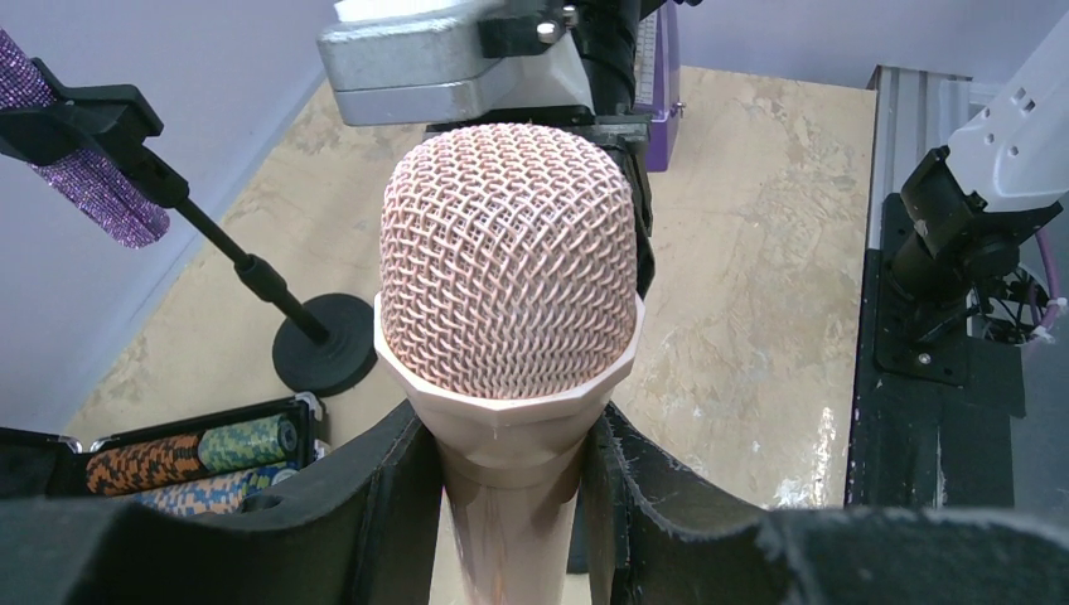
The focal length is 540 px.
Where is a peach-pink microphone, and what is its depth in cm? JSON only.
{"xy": [509, 305], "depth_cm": 8.1}
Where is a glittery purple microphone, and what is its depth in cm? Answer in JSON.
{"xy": [83, 175], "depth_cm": 31.5}
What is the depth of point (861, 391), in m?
0.46
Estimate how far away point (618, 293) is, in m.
0.09
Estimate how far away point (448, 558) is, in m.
0.43
